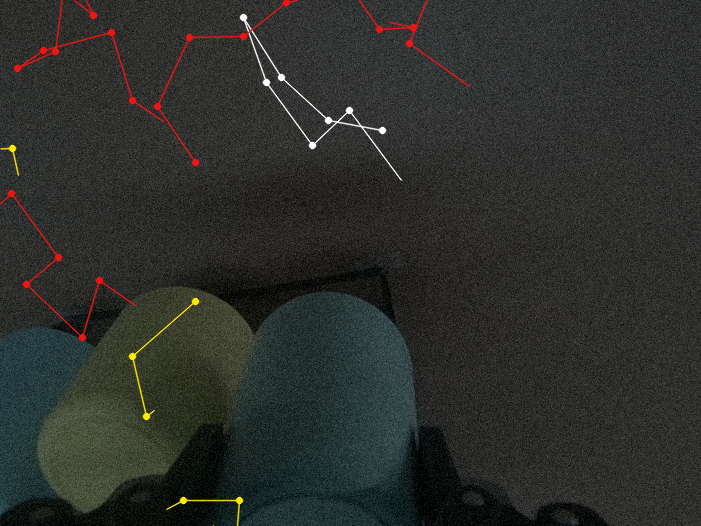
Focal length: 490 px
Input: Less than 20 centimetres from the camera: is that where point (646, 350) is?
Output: No.
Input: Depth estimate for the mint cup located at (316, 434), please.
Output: Close to 12.9 centimetres.
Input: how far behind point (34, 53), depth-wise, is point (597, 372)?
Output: That's about 5.3 centimetres.
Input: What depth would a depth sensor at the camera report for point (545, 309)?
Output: 32.7 centimetres or so.
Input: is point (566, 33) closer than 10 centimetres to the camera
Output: No.
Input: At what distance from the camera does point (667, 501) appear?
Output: About 37.2 centimetres from the camera.
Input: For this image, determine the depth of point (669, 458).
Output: Estimated at 36.0 centimetres.
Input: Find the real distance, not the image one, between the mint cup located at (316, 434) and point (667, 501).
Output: approx 38.0 centimetres
